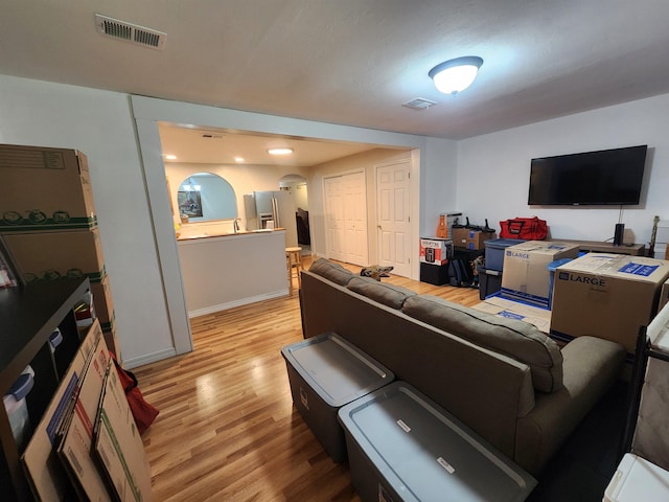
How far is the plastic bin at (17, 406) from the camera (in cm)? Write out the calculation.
Edge pixels: (27, 365), (17, 446)
Real span ~ 17.8 cm
Span in the image = sqrt((27 - 17)**2 + (446 - 365)**2) = 82 px
Focal length ~ 270 px
Distance from the camera = focal length * real span / span in the image = 270 * 17.8 / 82 = 58.6 cm
